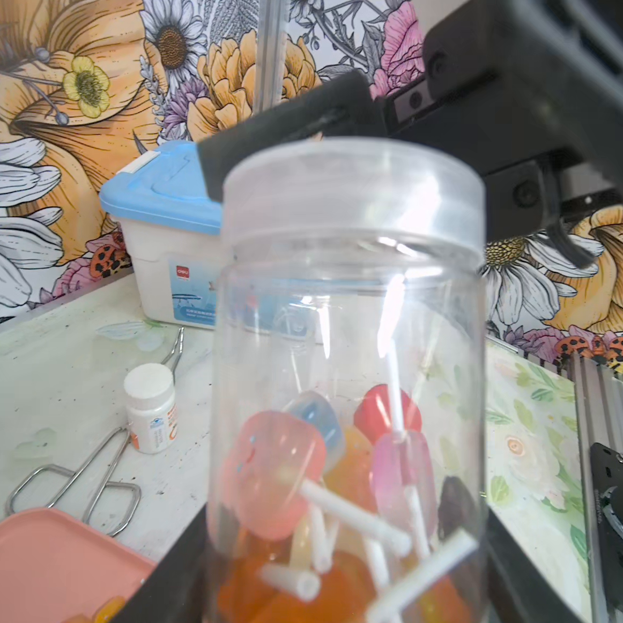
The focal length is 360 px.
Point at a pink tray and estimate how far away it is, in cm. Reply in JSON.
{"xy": [41, 570], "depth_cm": 28.3}
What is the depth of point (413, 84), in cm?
14.4
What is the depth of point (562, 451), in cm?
49.0
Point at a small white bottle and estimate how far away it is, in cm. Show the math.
Pixel: (148, 380)
Endpoints: (146, 363), (156, 452)
Span in the image = sqrt((156 - 146)^2 + (452 - 363)^2) = 90 px
Physical span: about 8.8 cm
Distance = focal length * physical span / span in the image = 360 * 8.8 / 90 = 35.2 cm
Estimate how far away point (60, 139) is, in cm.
46.4
